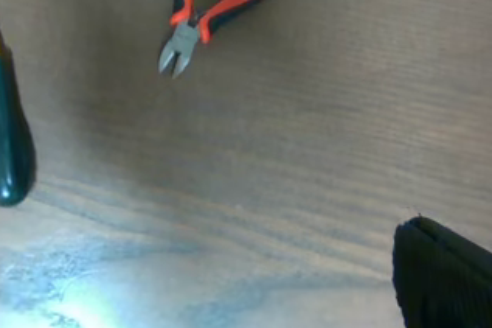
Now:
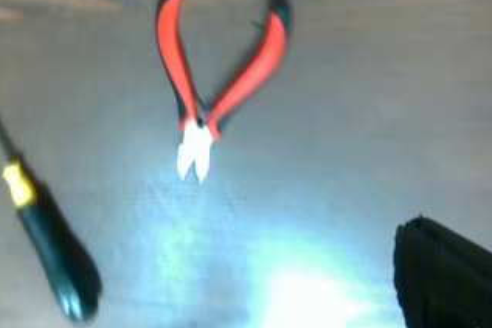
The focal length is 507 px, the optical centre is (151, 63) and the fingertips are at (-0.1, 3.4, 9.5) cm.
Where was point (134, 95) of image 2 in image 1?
out of view
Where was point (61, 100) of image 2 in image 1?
out of view
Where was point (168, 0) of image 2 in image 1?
out of view
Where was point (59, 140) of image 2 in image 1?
[42, 11]
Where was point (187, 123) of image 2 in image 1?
[180, 16]
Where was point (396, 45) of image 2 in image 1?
[383, 3]
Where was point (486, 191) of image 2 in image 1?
[448, 159]
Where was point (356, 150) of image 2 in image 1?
[333, 89]
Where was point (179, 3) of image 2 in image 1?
out of view
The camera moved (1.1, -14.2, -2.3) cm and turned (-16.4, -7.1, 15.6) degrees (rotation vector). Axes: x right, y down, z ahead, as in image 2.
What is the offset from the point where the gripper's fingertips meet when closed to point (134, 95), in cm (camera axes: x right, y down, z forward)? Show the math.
Same point in image 1: out of view, so can't triangulate
Estimated depth: about 29.1 cm
Right of the camera = (x - centre x) * depth / focal length = (134 - 151) * 29.1 / 507 = -1.0 cm
Down from the camera = (y - centre y) * depth / focal length = (95 - 63) * 29.1 / 507 = 1.8 cm
From the fingertips = (right, down, depth) - fingertips = (-1.0, 1.8, 29.1) - (-0.1, 3.4, 9.5) = (-0.9, -1.6, 19.6) cm
Between the fingers? no
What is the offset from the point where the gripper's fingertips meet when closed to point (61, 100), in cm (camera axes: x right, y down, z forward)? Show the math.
Same point in image 1: out of view, so can't triangulate
Estimated depth: about 29.7 cm
Right of the camera = (x - centre x) * depth / focal length = (61 - 151) * 29.7 / 507 = -5.3 cm
Down from the camera = (y - centre y) * depth / focal length = (100 - 63) * 29.7 / 507 = 2.2 cm
From the fingertips = (right, down, depth) - fingertips = (-5.3, 2.2, 29.7) - (-0.1, 3.4, 9.5) = (-5.2, -1.2, 20.2) cm
Between the fingers? no
